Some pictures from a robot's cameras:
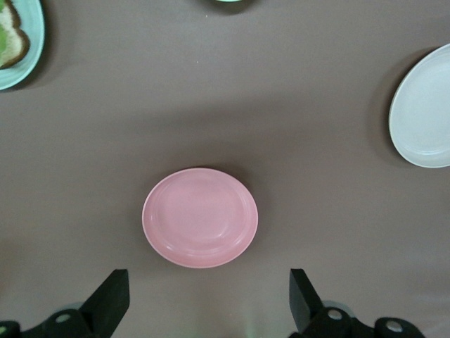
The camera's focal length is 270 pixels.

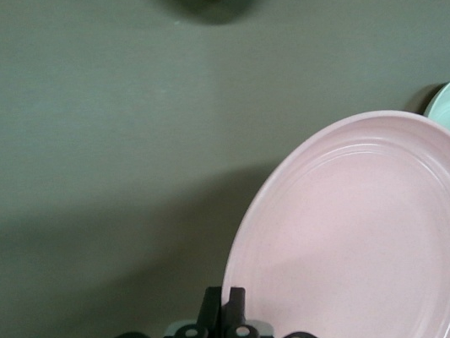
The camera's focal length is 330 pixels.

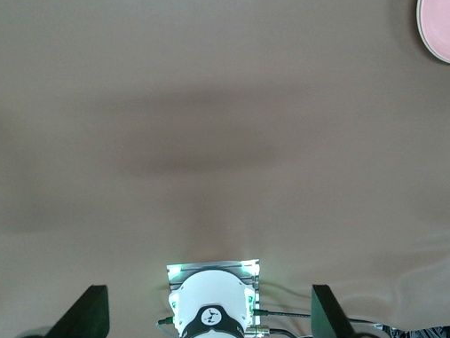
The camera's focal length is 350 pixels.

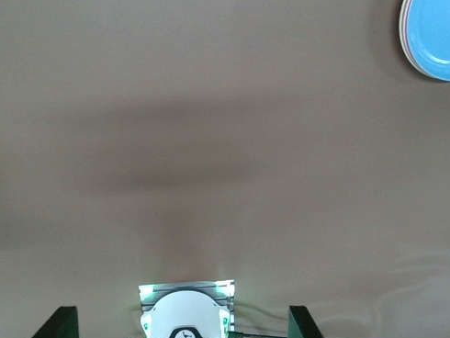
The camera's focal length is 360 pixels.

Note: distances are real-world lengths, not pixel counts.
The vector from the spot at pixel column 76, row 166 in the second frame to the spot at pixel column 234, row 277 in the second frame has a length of 176 mm.
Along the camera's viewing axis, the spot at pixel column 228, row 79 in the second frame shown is 313 mm out.
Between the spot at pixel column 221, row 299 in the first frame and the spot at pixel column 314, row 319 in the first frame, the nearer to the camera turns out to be the spot at pixel column 314, row 319 in the first frame.
